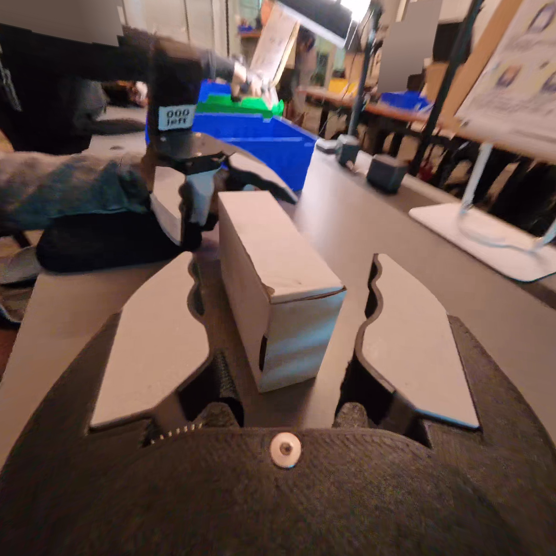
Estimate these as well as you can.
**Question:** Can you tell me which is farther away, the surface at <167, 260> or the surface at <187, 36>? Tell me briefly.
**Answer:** The surface at <187, 36> is deeper.

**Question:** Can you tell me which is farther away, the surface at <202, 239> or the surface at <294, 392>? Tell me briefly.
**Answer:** The surface at <202, 239> is deeper.

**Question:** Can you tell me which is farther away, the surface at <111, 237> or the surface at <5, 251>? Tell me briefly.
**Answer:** The surface at <5, 251> is deeper.

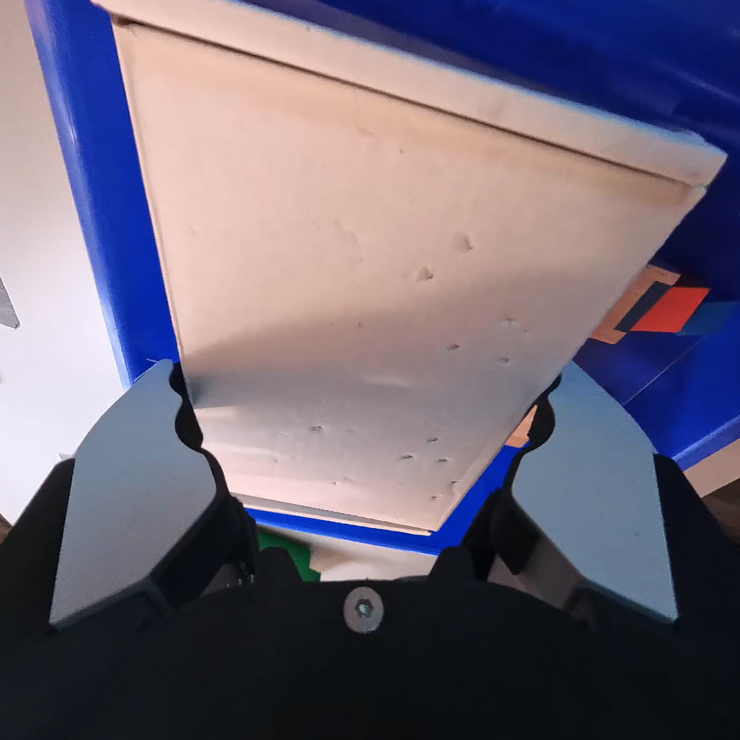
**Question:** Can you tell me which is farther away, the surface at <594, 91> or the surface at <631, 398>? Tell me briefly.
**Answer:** The surface at <631, 398> is deeper.

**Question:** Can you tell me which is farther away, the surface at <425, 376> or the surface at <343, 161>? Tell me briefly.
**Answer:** The surface at <425, 376> is deeper.

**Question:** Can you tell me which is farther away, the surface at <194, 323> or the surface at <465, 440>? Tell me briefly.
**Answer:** The surface at <465, 440> is deeper.

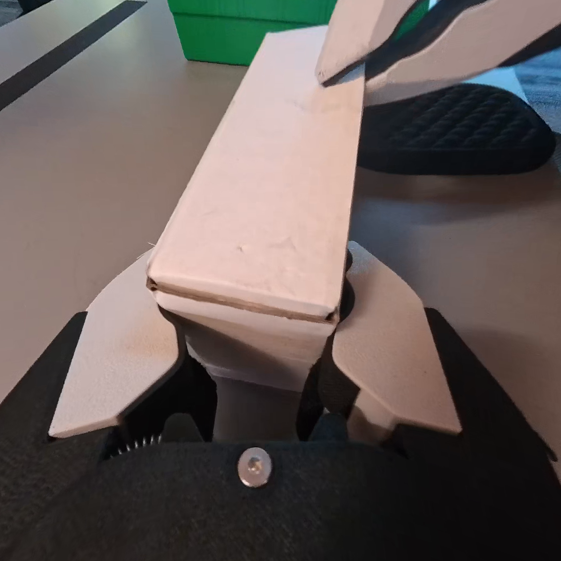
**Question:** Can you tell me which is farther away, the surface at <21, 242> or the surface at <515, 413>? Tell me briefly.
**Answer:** The surface at <21, 242> is deeper.

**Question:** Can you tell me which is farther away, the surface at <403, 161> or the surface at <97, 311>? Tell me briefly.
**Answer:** The surface at <403, 161> is deeper.

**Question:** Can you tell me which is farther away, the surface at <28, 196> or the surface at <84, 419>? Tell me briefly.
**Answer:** The surface at <28, 196> is deeper.

